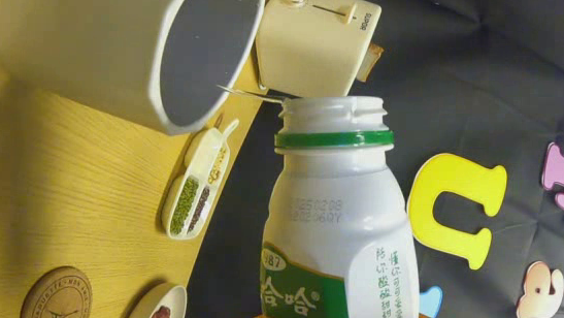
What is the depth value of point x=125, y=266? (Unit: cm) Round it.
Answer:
36
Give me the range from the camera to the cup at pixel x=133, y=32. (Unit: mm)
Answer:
85
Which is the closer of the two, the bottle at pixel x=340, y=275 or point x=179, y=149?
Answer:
bottle at pixel x=340, y=275
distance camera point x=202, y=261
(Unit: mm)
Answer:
766
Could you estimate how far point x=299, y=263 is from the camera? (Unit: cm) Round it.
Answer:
9
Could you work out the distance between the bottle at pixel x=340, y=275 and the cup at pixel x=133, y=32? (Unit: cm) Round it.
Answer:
10
